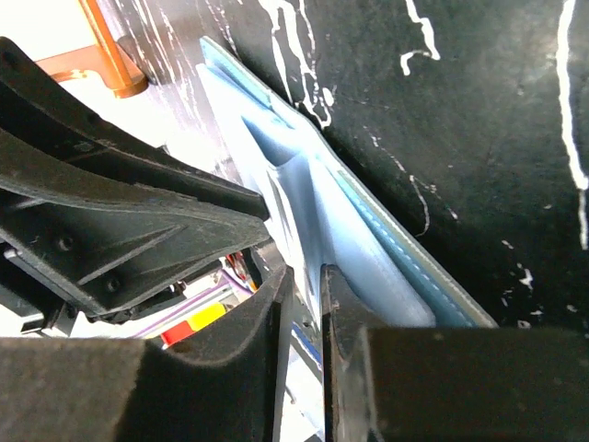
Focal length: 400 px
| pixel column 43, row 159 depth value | 14.3 cm |
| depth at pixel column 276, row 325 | 11.3 cm |
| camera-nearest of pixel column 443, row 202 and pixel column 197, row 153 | Pixel column 443, row 202 |
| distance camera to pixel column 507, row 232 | 7.0 cm |
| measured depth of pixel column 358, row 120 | 9.8 cm |
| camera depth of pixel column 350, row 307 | 9.6 cm |
